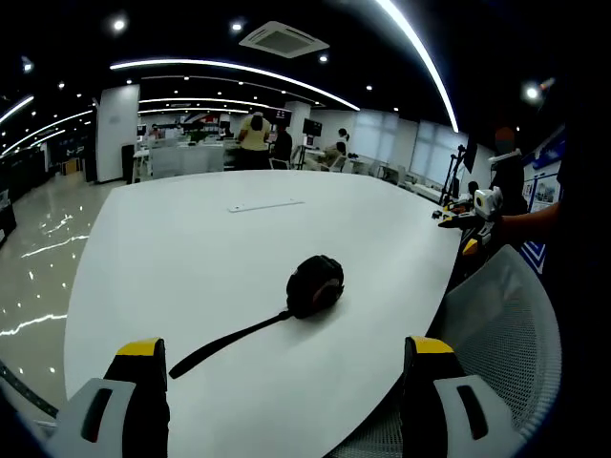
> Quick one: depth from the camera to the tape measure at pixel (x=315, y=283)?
approx. 26 cm
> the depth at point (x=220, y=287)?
approx. 32 cm
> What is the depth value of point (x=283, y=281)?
approx. 36 cm
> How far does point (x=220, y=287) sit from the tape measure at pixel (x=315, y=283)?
approx. 16 cm
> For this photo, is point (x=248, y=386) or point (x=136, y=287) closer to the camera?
point (x=248, y=386)
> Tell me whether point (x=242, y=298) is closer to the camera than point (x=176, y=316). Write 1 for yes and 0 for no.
0
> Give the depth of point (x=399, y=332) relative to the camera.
approx. 28 cm
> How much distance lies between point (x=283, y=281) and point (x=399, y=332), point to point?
approx. 22 cm
